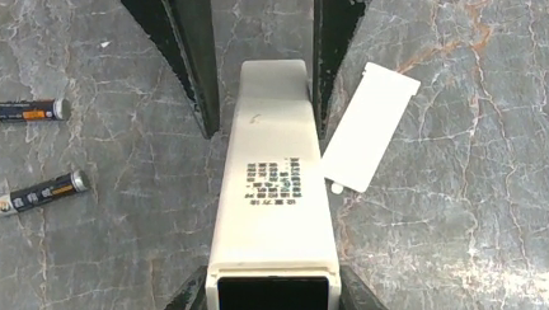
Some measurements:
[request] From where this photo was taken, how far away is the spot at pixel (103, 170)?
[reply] Estimated at 25.5 centimeters.
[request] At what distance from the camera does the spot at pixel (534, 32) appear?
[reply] Somewhere near 26.7 centimeters.
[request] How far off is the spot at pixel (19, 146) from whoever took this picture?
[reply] I'd estimate 26.4 centimeters.
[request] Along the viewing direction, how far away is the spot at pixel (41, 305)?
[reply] Depth: 23.3 centimeters.
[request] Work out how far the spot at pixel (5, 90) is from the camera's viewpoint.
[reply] Somewhere near 27.6 centimeters.
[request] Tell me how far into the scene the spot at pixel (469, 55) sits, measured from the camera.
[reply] 26.5 centimeters, roughly.
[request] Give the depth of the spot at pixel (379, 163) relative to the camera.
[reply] About 24.7 centimeters from the camera.
